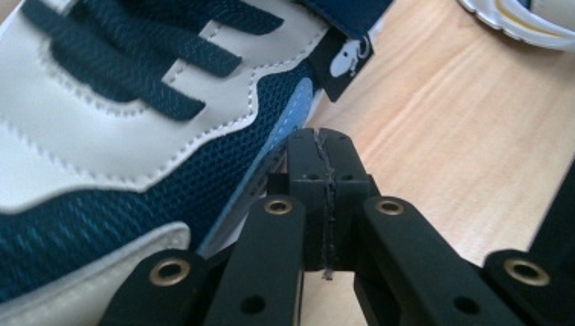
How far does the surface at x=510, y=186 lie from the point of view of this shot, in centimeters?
Estimated at 17 centimetres.
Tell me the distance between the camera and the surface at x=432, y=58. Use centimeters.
The depth is 19 centimetres.
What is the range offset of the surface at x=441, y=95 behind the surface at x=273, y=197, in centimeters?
10 centimetres behind.
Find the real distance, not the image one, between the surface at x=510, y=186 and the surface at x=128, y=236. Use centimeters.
About 18 centimetres apart.
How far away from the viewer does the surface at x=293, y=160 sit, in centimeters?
Estimated at 9 centimetres.
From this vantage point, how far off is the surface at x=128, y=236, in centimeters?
Roughly 9 centimetres.
